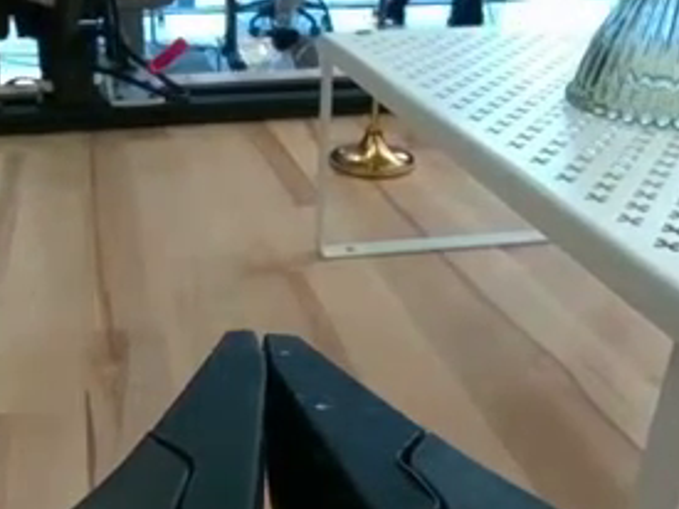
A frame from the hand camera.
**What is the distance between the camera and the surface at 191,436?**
The surface at 191,436 sits about 74 mm away.

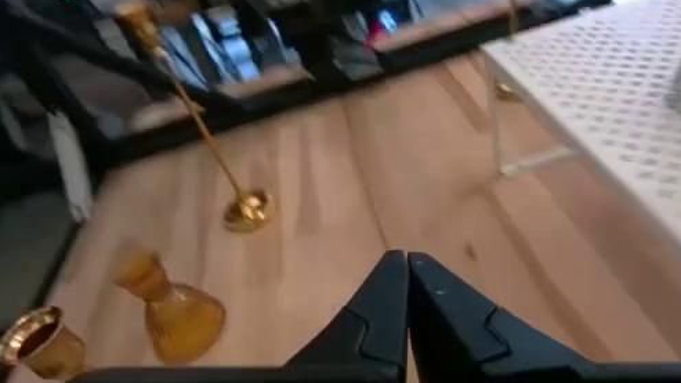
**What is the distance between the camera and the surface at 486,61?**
The surface at 486,61 sits about 376 mm away.

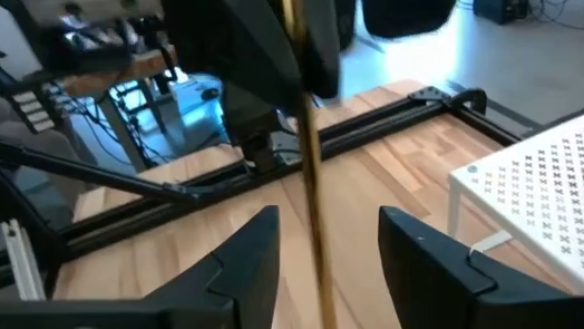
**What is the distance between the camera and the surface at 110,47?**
The surface at 110,47 sits about 144 mm away.

